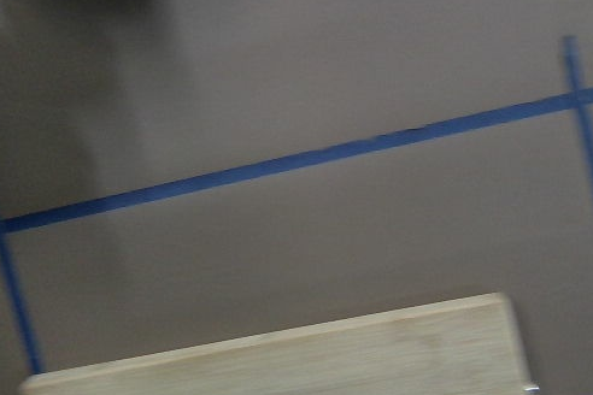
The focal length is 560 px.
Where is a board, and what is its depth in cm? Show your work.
Position in the image: (417, 381)
Endpoints: (40, 375), (526, 375)
Size in pixels = 526 - 40 = 486 px
Actual size ≈ 32.1 cm
Depth = focal length * actual size / size in pixels = 560 * 32.1 / 486 = 37.0 cm
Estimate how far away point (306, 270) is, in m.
0.369
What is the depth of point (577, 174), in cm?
35.1
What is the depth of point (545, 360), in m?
0.360
